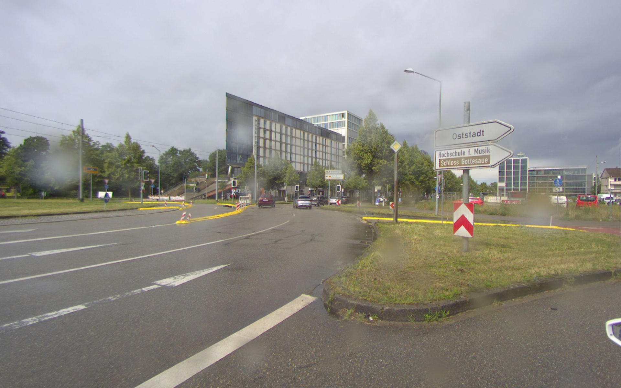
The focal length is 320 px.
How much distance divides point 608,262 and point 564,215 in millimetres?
18862

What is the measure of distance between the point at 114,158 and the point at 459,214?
66.3 meters

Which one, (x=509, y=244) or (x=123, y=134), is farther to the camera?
(x=123, y=134)

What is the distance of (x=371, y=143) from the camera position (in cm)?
4858

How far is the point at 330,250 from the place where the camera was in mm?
32058

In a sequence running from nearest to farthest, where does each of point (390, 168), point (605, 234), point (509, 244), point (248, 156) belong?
point (509, 244)
point (605, 234)
point (390, 168)
point (248, 156)

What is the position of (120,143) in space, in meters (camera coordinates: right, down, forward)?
(-36.31, -9.61, 60.02)

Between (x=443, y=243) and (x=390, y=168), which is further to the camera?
(x=390, y=168)

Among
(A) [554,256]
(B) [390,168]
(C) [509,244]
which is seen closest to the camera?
(A) [554,256]

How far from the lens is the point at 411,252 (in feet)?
23.5

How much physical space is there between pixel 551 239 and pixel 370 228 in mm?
6126

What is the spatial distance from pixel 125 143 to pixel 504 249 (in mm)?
66171

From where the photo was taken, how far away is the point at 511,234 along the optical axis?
10.6m

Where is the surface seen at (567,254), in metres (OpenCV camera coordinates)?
(5.53, 1.22, 6.93)

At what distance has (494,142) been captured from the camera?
6988mm

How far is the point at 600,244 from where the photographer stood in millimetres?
8696

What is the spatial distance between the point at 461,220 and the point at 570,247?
3094 millimetres

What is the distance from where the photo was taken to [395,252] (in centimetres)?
691

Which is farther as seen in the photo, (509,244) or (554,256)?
(509,244)

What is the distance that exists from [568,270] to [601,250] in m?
2.98

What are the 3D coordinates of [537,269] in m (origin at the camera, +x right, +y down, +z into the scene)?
(3.94, 1.24, 5.59)

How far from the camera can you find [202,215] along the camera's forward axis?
625 inches

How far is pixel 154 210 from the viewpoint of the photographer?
19566 mm
